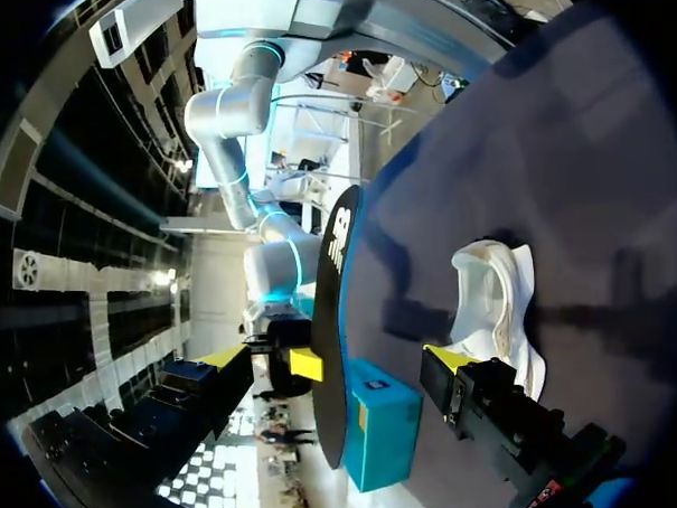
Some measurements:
**Range to the spot at (294, 90)? Tell me briefly.**
About 2.82 m from the camera.

**What's the spatial distance between the spot at (412, 181) and the spot at (294, 90)? Answer in a sentence.**
That's roughly 3.27 m.

**In terms of depth, which comes first from the camera: the spot at (445, 306) or the spot at (289, 128)? Answer in a sentence.**
I'd say the spot at (445, 306).

**Answer this for the image: the spot at (412, 181) closer to the camera than the spot at (156, 189)? Reply YES or NO.**
YES

**Ranking the spot at (478, 260) and the spot at (214, 309) by distance from the camera, which comes out farther? Tell me briefly.**
The spot at (214, 309), by depth.

**What's the 3D distance the spot at (214, 309) to the spot at (289, 128)? Tell me briefly.**
Close to 6.13 m.

